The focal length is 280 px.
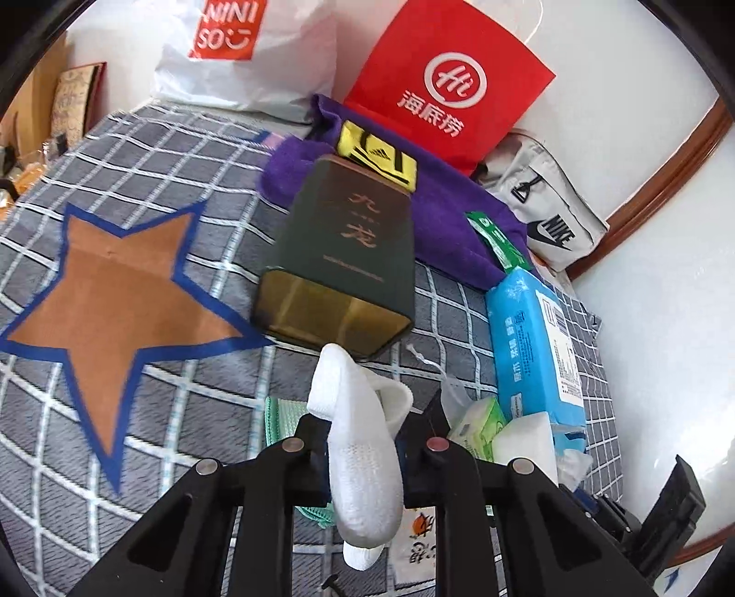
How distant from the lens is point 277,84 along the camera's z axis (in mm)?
229

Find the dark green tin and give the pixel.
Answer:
(342, 256)

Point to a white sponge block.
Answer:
(524, 441)

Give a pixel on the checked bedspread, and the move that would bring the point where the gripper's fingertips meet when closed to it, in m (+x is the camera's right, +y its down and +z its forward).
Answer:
[193,395], offset (-0.088, 0.005, -0.006)

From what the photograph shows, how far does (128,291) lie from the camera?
125mm

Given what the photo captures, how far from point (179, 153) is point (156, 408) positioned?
229 mm

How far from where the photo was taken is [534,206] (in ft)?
1.300

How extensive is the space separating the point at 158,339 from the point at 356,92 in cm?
37.8

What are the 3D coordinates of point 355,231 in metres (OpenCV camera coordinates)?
(-0.004, -0.047, 0.146)

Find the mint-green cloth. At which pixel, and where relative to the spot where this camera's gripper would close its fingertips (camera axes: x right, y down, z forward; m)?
(280, 416), offset (-0.043, 0.017, 0.009)

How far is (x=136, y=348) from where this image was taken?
0.116 m

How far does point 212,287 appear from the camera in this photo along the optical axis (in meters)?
0.156

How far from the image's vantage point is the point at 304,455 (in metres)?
0.076

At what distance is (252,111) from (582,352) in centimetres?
63.9

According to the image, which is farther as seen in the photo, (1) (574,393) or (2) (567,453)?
(2) (567,453)

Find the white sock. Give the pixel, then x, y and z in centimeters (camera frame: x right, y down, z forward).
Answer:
[356, 441], at (-0.2, 3.2, 6.9)

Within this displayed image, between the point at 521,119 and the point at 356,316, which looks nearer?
the point at 356,316

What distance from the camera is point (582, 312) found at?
48.2 cm

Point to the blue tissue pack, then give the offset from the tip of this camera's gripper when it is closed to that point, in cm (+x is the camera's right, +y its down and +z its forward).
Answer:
(535, 348), offset (14.6, -1.0, 7.6)

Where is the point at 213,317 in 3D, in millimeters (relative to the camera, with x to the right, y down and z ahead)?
(-87, -1, 149)

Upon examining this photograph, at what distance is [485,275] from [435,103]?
0.252 metres

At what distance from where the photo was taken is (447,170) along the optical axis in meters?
0.368

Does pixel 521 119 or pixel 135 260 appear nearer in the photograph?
pixel 135 260
